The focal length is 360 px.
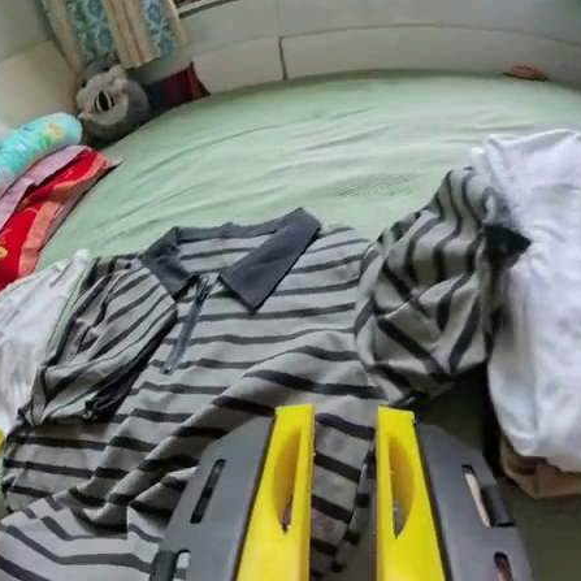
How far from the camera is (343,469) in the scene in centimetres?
30.3

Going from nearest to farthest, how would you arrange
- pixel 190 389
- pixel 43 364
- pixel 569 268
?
1. pixel 569 268
2. pixel 190 389
3. pixel 43 364

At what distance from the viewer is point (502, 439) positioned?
0.242 meters

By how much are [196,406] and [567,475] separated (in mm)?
389

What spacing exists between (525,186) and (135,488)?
0.535m

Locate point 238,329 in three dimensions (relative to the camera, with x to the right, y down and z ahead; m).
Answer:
(-0.070, 0.050, 0.493)

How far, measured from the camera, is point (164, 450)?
0.353 metres

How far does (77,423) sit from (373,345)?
0.423 metres

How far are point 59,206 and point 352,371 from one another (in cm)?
114.0

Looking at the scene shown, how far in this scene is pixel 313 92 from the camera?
142.2 cm

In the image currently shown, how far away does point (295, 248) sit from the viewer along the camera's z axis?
0.567m

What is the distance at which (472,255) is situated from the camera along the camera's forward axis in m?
0.328

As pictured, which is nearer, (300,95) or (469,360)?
(469,360)

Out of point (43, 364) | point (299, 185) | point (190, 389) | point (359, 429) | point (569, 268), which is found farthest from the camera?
point (299, 185)

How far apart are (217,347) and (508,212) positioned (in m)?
0.375

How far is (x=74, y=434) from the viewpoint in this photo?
1.485ft

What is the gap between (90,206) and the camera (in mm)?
1099

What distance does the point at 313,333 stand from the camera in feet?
1.395

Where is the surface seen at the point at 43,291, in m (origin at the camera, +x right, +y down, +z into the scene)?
(-0.537, -0.037, 0.724)

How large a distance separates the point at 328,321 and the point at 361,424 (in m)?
0.153

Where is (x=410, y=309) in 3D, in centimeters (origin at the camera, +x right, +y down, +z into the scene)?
(11.6, 1.5, 34.6)

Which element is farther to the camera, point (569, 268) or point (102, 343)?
point (102, 343)

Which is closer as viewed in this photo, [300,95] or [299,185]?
[299,185]
